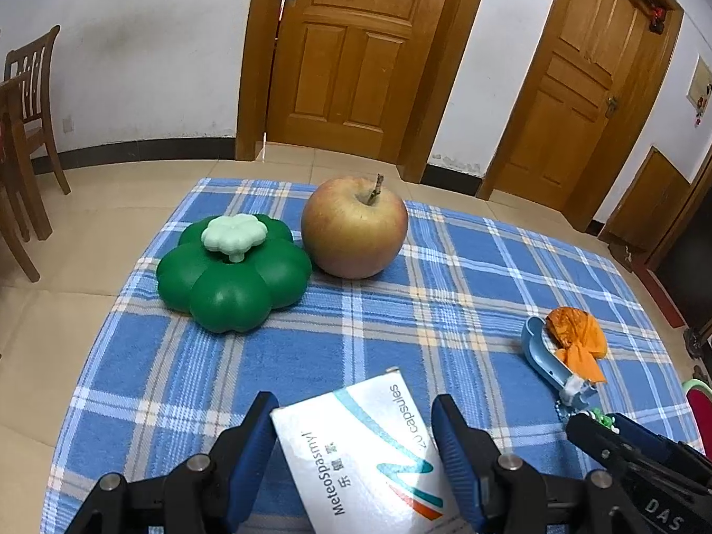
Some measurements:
The apple at column 355, row 223: how wide?
For the apple at column 355, row 223, the width is 66 millimetres.
For this image, determine the depth of the apple at column 355, row 223.
The apple at column 355, row 223 has a depth from the camera of 182 millimetres.
